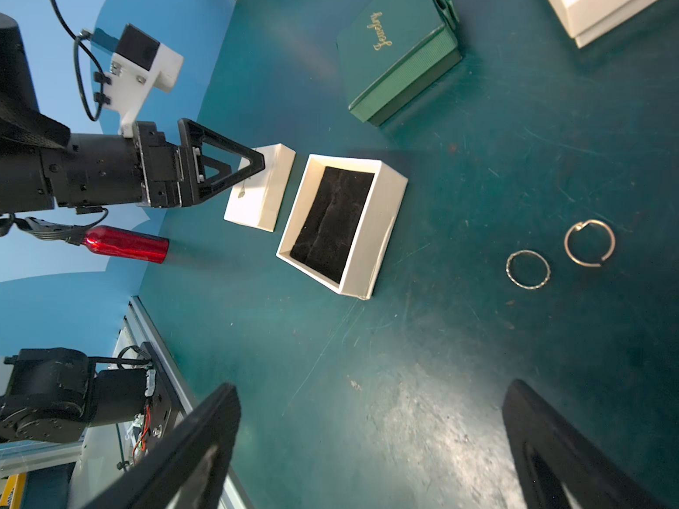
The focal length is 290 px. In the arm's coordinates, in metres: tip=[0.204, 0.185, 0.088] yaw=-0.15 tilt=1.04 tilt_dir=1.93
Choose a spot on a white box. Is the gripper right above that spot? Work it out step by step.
White box: at (377, 220)
Spot straight below the gripper: (473, 395)
Gap right in the image ≈ -0.044 m
Gap up in the image ≈ 0.098 m
Image right, in the arm's axes = (cos(yaw), sin(yaw)) = (cos(-0.15), sin(-0.15)) = (0.989, -0.149)
Image up, in the arm's axes = (-sin(yaw), cos(yaw)) = (0.149, 0.989)
Move = gap right × image right + gap up × image up = -0.044 × (0.989, -0.149) + 0.098 × (0.149, 0.989) = (-0.029, 0.103) m
Target = tip + move = (0.204, 0.185) + (-0.029, 0.103) = (0.175, 0.288) m
Distance to move = √((-0.029)² + 0.103²) = 0.107 m
Lined up (within 0.02 m)? 0.107 ≥ 0.02, so no
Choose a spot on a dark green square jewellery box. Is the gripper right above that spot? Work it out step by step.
Dark green square jewellery box: at (397, 47)
Spot straight below the gripper: (473, 395)
Gap right in the image ≈ -0.009 m
Gap up in the image ≈ 0.205 m
Image right, in the arm's axes = (cos(yaw), sin(yaw)) = (cos(-0.15), sin(-0.15)) = (0.989, -0.149)
Image up, in the arm's axes = (-sin(yaw), cos(yaw)) = (0.149, 0.989)
Move = gap right × image right + gap up × image up = -0.009 × (0.989, -0.149) + 0.205 × (0.149, 0.989) = (0.022, 0.204) m
Target = tip + move = (0.204, 0.185) + (0.022, 0.204) = (0.226, 0.389) m
Distance to move = √(0.022² + 0.204²) = 0.205 m
Lined up (within 0.02 m)? 0.205 ≥ 0.02, so no
